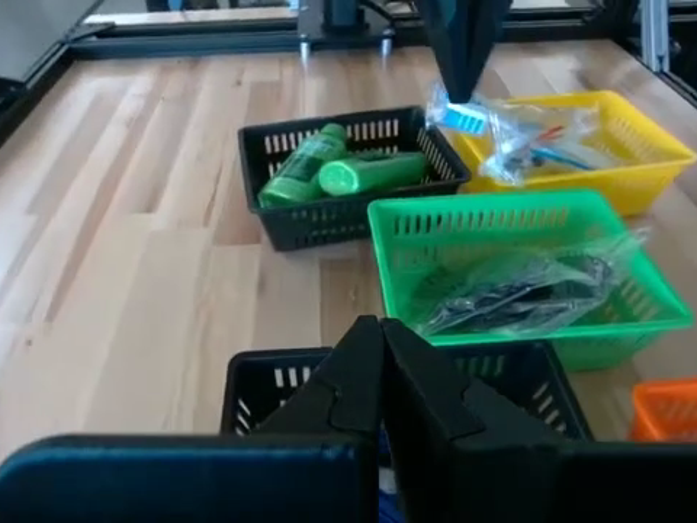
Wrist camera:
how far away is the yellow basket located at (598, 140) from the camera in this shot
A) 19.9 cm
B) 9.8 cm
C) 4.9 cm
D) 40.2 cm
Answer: D)
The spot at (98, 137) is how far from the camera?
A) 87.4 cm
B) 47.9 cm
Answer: B)
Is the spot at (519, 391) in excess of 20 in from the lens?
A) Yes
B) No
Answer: B)
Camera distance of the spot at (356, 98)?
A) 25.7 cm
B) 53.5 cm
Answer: B)
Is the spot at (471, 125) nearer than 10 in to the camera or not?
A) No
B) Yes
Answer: A)
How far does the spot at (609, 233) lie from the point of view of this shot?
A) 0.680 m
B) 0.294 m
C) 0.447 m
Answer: B)
